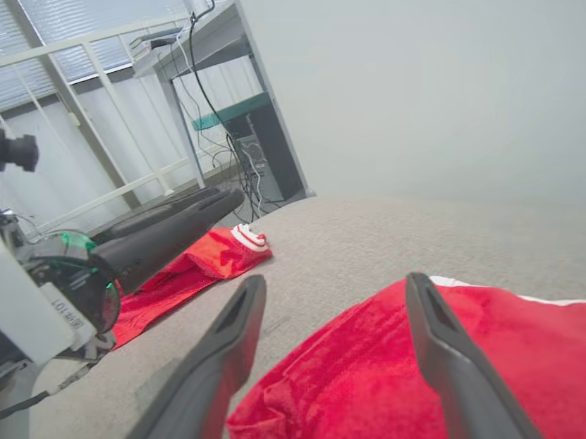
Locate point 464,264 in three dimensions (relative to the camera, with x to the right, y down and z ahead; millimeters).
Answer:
(138, 36, 267)

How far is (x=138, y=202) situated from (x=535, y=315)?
9.161 ft

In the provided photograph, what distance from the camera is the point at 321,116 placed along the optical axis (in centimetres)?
88.3

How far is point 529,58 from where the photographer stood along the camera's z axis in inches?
19.34

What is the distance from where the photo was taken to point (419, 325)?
0.278 feet

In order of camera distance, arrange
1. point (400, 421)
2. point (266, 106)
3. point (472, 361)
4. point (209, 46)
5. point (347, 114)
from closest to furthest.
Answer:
point (472, 361) < point (400, 421) < point (347, 114) < point (209, 46) < point (266, 106)

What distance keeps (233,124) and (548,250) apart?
1657mm

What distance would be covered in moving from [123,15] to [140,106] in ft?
1.84

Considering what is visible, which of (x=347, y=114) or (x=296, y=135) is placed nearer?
(x=347, y=114)

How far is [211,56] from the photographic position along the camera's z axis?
4.364 ft

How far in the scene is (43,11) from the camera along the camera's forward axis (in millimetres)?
2232

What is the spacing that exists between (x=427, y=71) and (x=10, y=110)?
2.48 metres

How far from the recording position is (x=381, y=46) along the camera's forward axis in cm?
66.8

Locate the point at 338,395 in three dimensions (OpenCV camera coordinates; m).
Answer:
(0.019, 0.074, 0.138)

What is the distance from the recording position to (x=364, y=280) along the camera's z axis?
294 millimetres

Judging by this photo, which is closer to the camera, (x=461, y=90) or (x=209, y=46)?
(x=461, y=90)

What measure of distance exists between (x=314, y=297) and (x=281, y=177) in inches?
63.29

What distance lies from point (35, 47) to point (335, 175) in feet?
7.34

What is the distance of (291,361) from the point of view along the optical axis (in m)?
0.15

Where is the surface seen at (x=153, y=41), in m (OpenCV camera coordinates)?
(-0.553, -0.706, 1.516)

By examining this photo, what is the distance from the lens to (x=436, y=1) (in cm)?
55.8

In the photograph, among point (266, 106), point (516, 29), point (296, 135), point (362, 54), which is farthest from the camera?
point (266, 106)

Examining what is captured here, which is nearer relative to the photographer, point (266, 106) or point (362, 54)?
point (362, 54)
